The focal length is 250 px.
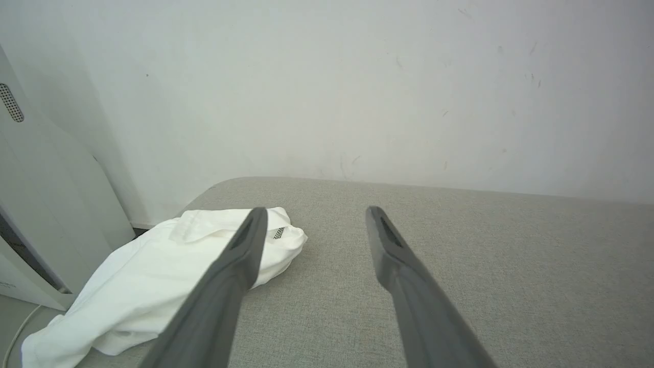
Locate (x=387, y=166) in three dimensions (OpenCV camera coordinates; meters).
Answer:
(0.166, -0.031, 0.661)

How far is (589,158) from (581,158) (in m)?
0.02

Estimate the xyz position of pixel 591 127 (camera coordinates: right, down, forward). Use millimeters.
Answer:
(593, -114, 525)

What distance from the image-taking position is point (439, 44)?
50.7 cm

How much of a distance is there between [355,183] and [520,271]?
295mm

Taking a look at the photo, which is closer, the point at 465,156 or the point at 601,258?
the point at 601,258

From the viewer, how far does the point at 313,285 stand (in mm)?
286

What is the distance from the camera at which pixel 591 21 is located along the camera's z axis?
43.6 centimetres

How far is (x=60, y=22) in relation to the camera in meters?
0.62

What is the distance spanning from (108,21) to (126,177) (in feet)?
1.60

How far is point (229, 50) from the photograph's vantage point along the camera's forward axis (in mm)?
587

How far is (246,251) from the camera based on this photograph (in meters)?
0.08

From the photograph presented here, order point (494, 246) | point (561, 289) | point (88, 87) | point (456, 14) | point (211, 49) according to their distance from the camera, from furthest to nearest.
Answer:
point (88, 87) > point (211, 49) > point (456, 14) > point (494, 246) > point (561, 289)

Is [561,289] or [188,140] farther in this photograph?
[188,140]

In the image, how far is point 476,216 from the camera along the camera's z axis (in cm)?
38.0

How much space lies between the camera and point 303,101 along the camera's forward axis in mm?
618

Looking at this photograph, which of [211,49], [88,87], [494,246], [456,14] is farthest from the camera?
[88,87]

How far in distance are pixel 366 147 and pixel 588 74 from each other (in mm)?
482

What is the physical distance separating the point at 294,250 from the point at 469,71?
51.7 cm

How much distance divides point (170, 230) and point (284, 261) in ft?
0.50

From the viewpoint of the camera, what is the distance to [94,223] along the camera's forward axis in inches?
29.18

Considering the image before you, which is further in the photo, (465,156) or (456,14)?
(465,156)

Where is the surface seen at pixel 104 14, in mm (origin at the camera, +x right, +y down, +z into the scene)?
(-547, -411, 591)
